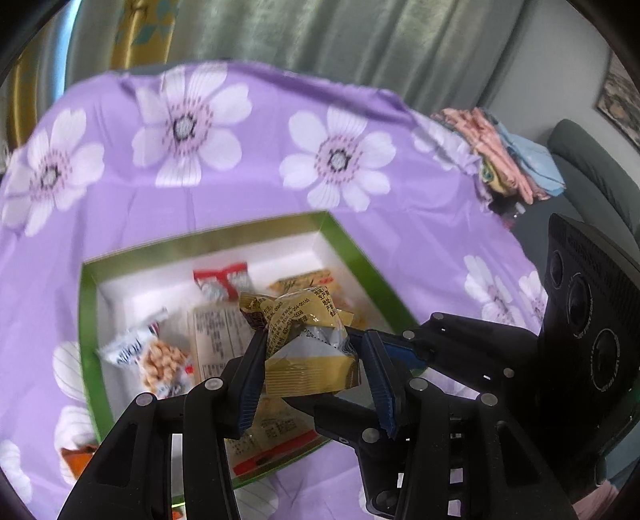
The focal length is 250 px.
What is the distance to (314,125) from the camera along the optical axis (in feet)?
1.337

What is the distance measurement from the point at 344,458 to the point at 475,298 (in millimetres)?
351

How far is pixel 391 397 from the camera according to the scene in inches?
2.88

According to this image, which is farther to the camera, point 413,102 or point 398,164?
point 413,102

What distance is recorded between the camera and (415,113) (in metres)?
0.436

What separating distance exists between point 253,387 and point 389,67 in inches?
44.44

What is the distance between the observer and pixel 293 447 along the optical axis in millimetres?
152

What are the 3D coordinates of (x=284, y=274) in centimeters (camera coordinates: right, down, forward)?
(-4.0, 0.1, 29.3)

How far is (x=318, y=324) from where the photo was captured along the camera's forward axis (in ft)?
0.345

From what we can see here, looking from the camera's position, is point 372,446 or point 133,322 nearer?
point 372,446

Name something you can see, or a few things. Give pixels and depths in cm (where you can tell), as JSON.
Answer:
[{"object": "red-and-white packet", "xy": [224, 280], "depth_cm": 24.7}, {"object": "orange packet", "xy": [76, 460]}, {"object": "purple flowered tablecloth", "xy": [240, 168], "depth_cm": 40.6}, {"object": "grey sofa", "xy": [592, 168]}, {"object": "peanut packet", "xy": [160, 360], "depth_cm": 14.7}, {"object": "beige packet", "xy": [216, 340], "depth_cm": 17.3}]

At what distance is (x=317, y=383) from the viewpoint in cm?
9.7

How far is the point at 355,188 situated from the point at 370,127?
0.139 m

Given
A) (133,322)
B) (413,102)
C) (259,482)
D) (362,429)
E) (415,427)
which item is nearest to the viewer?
(415,427)

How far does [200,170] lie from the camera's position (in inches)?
14.97

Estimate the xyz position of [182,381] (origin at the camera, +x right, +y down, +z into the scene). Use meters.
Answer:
(-0.106, 0.085, 0.159)

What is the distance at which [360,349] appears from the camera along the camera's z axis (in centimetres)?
11.7

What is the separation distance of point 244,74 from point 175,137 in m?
0.162
